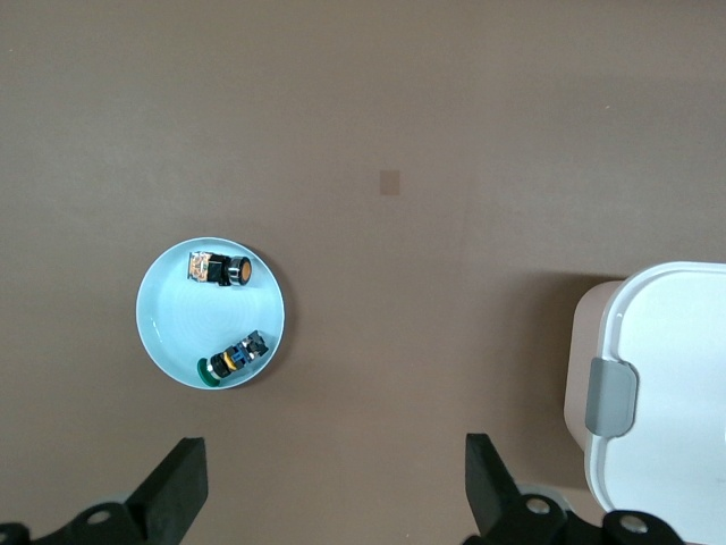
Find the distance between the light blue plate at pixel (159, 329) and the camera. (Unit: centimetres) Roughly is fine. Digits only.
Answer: 55
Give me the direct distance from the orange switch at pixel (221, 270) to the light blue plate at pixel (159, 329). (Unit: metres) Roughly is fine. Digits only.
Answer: 0.12
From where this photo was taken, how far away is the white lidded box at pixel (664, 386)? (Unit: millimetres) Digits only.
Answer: 362
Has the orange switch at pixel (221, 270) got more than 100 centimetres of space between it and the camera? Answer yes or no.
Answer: no
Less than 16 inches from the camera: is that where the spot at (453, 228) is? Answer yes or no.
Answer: no
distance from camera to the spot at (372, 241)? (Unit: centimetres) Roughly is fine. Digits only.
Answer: 53
